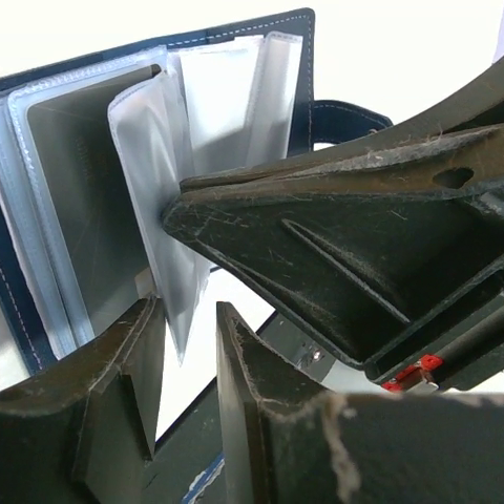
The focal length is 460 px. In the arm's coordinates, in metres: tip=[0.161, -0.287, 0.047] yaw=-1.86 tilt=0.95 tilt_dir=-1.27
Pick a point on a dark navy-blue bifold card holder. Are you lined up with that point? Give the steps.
Dark navy-blue bifold card holder: at (331, 121)
Going straight down, the gripper lands at: (115, 274)
Offset right in the picture: about 0.124 m
Offset up in the picture: about 0.045 m
Picture right, in the arm's axes = (cos(yaw), sin(yaw)) = (cos(-1.86), sin(-1.86)) = (-0.285, -0.958)
Picture up, in the arm's axes = (-sin(yaw), cos(yaw)) = (0.958, -0.285)
Move = offset right * picture right + offset up * picture up = 0.124 * (-0.285, -0.958) + 0.045 * (0.958, -0.285) = (0.008, -0.132) m
Target = tip + move = (0.161, -0.287) + (0.008, -0.132) = (0.169, -0.419) m
Distance to move = sqrt(0.008^2 + (-0.132)^2) = 0.132 m
Lined up (within 0.02 m)? 0.132 >= 0.02, so no
